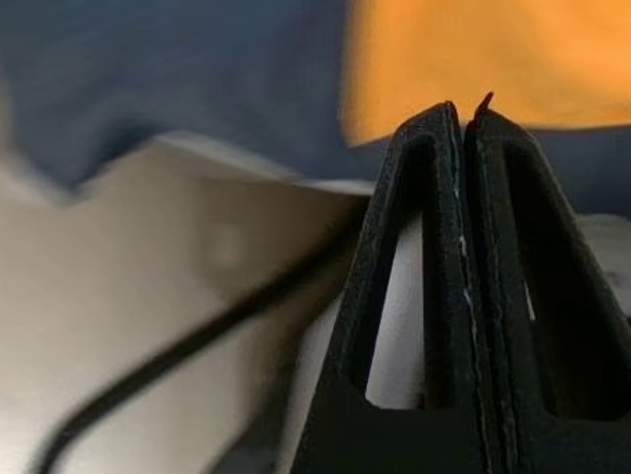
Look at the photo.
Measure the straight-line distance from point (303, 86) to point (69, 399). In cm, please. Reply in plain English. I'd say 59.3 cm.
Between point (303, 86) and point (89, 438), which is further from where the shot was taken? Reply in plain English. Looks like point (89, 438).
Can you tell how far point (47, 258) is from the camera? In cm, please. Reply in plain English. The camera is 90.6 cm from point (47, 258).
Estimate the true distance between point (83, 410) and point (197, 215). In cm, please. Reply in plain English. Approximately 21.8 cm.
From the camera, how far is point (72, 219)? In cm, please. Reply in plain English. Roughly 91.7 cm.
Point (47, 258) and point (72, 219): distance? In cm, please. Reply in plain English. My estimate is 4.4 cm.
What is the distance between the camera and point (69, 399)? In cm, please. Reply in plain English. 90.4 cm or so.
